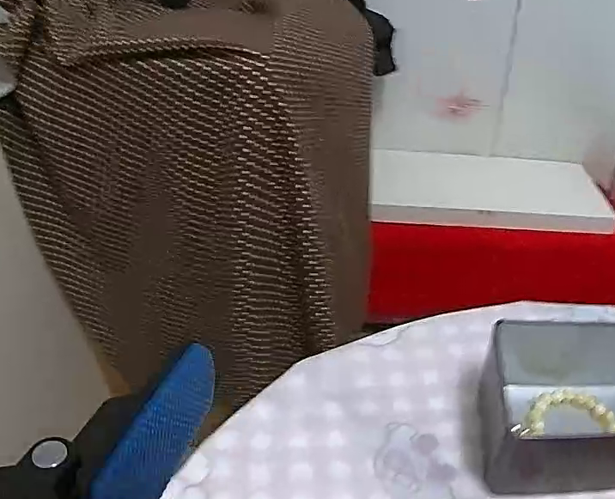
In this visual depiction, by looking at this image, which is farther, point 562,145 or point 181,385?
point 562,145

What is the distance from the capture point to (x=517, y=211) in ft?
3.761

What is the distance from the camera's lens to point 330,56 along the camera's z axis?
0.759 m

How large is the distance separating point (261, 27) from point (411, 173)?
0.729m

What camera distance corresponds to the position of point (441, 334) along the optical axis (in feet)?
1.339

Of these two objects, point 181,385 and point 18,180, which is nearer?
point 181,385

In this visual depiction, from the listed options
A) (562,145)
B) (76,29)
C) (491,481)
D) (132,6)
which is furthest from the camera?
(562,145)

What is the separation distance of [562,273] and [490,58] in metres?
0.584

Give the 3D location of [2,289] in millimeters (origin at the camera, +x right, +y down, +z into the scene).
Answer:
(-488, 74, 734)

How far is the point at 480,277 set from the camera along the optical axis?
120.2cm

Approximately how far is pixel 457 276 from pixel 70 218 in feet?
2.796

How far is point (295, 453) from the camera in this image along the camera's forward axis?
1.071 feet

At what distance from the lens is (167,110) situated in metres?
0.645

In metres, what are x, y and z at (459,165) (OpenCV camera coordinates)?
(0.398, -0.222, 1.340)

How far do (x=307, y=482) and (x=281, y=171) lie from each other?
0.420 metres

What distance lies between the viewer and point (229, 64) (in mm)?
602

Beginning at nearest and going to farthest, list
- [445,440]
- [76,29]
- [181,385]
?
[181,385]
[445,440]
[76,29]

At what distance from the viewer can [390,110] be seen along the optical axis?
1.376m

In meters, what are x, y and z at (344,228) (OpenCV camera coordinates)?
(0.067, -0.037, 0.942)

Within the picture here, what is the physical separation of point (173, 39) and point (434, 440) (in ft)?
1.785

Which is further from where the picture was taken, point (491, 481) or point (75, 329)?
point (75, 329)

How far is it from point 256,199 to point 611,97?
1105mm

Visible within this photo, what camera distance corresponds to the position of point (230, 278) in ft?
2.381
